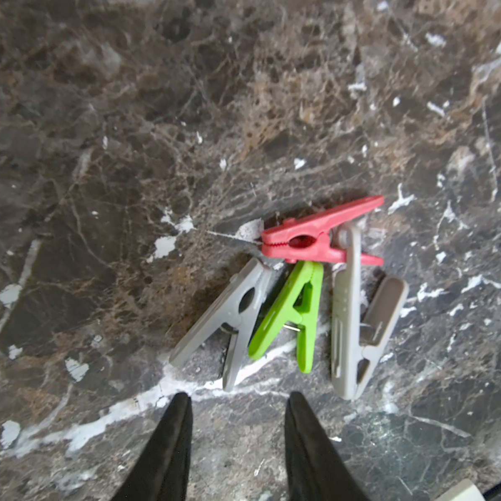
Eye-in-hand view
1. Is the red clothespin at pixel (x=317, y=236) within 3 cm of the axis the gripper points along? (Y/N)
N
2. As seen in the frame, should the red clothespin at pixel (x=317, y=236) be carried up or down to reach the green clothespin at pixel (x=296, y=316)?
down
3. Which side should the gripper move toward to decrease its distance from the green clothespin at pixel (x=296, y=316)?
right
